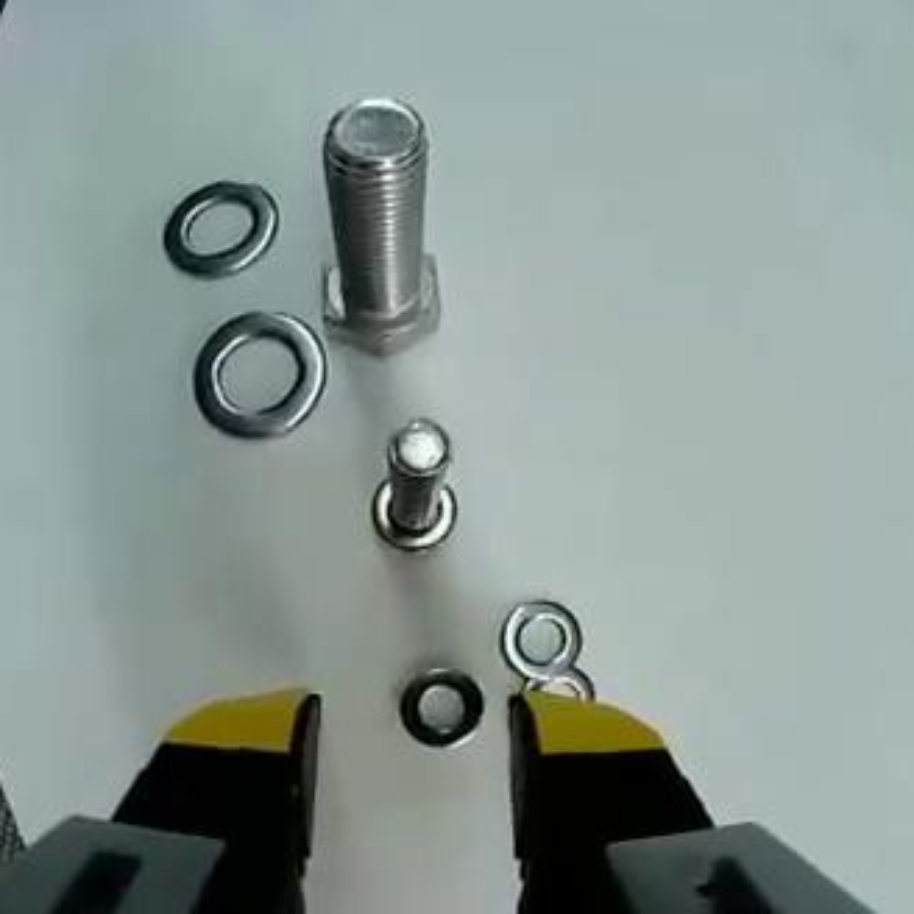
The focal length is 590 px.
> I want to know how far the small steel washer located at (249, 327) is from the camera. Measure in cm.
16.0 centimetres or so.
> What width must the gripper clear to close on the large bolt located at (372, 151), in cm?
Probably around 1.8 centimetres.
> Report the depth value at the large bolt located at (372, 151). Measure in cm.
It's roughly 9.4 centimetres from the lens.
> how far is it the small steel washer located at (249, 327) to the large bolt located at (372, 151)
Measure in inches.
Just about 3.0 inches.
